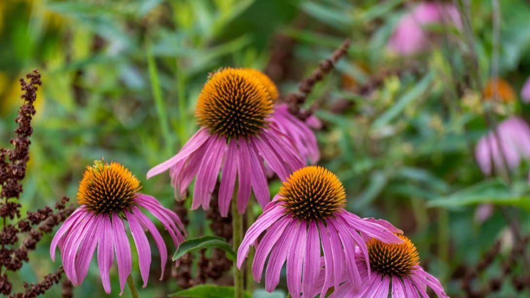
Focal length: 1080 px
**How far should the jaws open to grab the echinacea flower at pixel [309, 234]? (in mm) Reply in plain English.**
Roughly 71mm.

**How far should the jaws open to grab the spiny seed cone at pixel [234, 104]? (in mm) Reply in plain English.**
Roughly 36mm.

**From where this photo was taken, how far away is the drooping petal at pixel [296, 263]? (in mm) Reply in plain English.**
The drooping petal at pixel [296, 263] sits about 490mm away.

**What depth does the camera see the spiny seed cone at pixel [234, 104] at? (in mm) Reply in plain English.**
I'd estimate 539mm.

